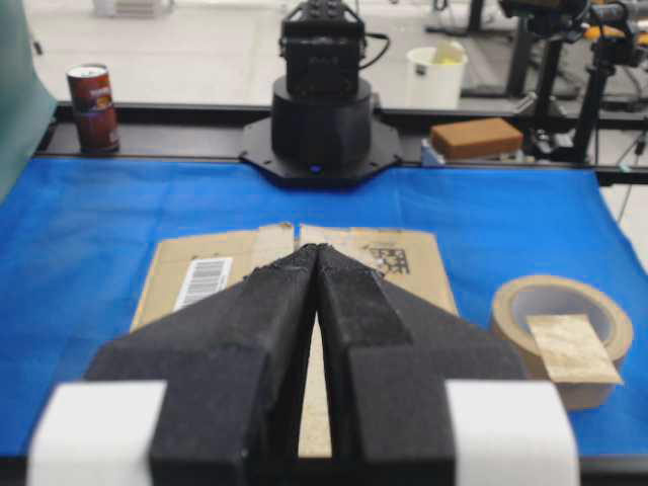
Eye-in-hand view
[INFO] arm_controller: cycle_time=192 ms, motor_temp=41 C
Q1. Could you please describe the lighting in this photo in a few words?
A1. Bright, fairly even indoor lighting

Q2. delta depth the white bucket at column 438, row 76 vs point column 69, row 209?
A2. 207.2 centimetres behind.

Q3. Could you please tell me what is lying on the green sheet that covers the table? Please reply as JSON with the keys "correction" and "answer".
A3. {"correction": "The sheet covering the table is blue, not green.", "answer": "A flat piece of cardboard and a roll of tape are lying on it."}

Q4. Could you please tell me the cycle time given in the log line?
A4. The cycle time in the log line is 192 ms.

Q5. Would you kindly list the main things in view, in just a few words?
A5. Gripper, cardboard, tape roll, can, brick-like block, bucket, robot base

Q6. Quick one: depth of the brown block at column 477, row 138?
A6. Depth: 83.2 centimetres.

